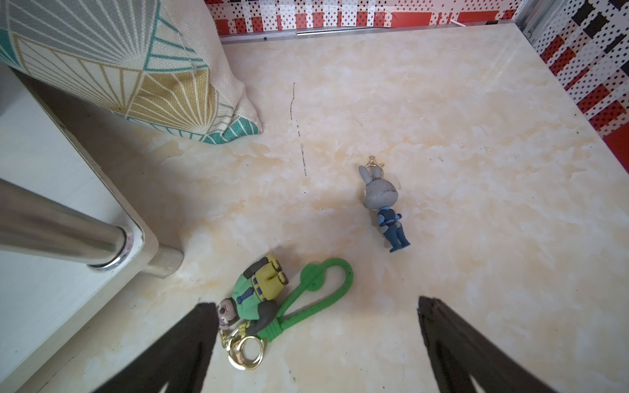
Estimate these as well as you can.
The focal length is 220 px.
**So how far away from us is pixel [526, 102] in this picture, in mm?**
I'd estimate 290 mm.

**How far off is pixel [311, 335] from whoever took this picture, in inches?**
Around 7.3 in.

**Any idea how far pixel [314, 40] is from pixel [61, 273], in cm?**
The distance is about 39.8 cm.

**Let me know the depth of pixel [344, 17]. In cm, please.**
40.2 cm from the camera.

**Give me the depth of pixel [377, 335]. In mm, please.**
Roughly 184 mm.

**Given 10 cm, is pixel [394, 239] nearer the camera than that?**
No.

